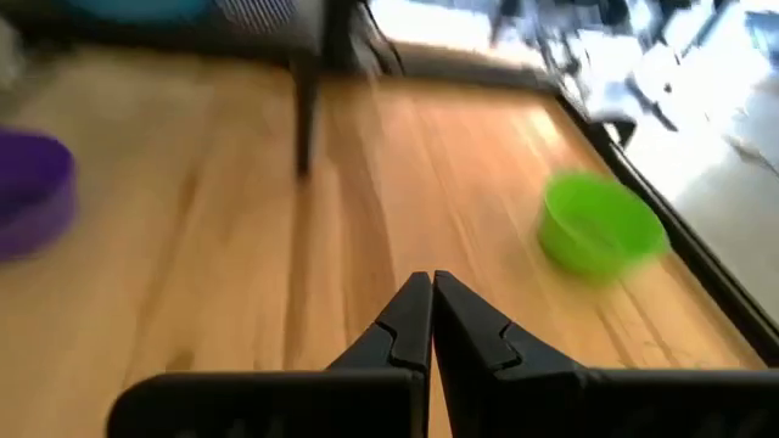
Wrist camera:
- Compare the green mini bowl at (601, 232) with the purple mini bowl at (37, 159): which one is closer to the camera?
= purple mini bowl
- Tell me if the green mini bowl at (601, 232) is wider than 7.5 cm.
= yes
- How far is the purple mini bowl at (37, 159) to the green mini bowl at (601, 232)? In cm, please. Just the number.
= 53.1
